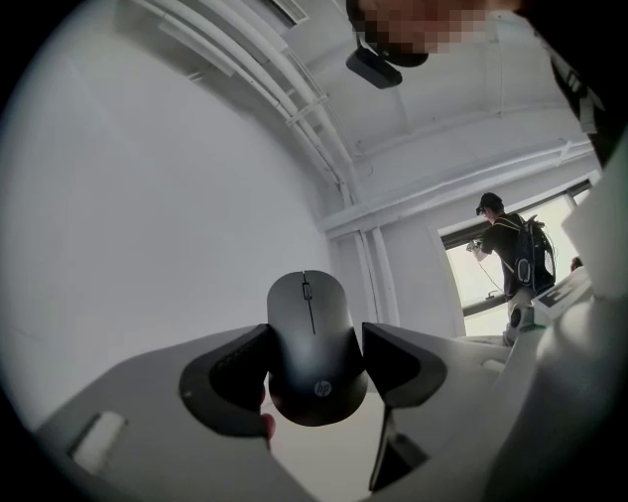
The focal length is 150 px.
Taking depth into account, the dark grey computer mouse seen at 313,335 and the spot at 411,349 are 0.056 m apart.
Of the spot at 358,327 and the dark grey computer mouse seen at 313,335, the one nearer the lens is the dark grey computer mouse seen at 313,335.
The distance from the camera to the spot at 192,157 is 0.546 m.
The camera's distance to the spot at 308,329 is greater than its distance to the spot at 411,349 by 0.037 m.
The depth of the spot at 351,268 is 1.716 m.
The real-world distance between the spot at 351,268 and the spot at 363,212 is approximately 0.690 m.
